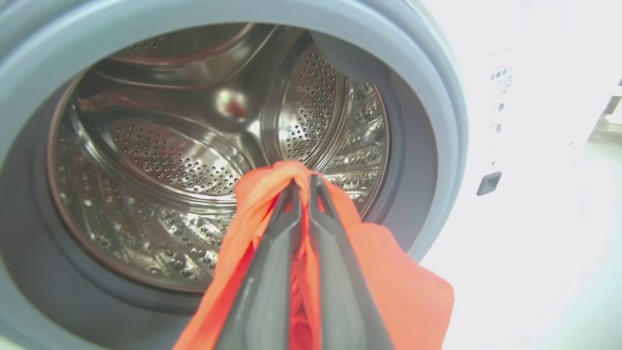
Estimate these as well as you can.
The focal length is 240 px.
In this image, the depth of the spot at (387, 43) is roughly 12.2 centimeters.
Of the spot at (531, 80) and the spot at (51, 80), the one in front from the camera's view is the spot at (51, 80).
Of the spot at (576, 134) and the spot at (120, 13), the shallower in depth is the spot at (120, 13).
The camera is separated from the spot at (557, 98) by 16.6 centimeters.
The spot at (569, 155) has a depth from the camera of 20.1 centimeters.
